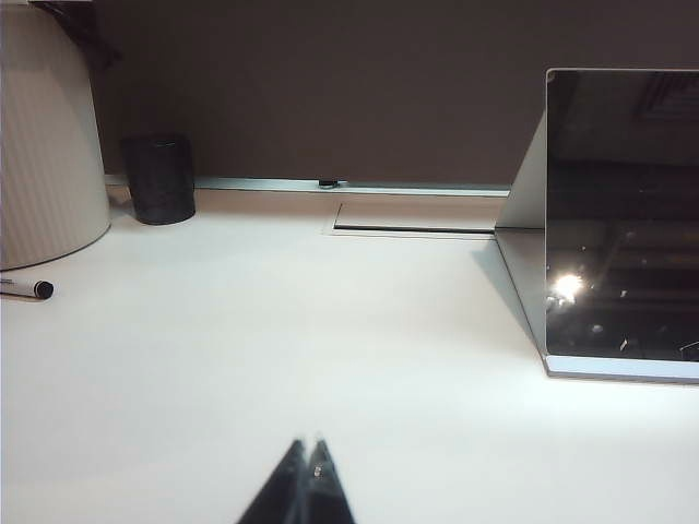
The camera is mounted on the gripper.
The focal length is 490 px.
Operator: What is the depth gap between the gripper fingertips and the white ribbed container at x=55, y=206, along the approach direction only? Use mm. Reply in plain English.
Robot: Looking down the gripper's axis, the fingertips are behind the white ribbed container at x=55, y=206 by 321 millimetres.
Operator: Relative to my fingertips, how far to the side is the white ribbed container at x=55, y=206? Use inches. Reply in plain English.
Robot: The TCP must translate sideways to align with the white ribbed container at x=55, y=206, by 12.3 inches to the left.
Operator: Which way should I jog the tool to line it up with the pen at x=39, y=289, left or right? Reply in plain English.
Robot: With respect to the fingers, the pen at x=39, y=289 is located on the left.
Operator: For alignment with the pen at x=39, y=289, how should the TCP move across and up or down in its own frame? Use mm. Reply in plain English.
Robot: To center the pen at x=39, y=289 on the tool axis, the gripper moves 282 millimetres to the left and 52 millimetres down.
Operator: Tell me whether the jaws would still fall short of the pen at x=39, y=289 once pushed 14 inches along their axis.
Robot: no
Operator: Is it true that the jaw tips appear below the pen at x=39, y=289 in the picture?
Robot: Yes.
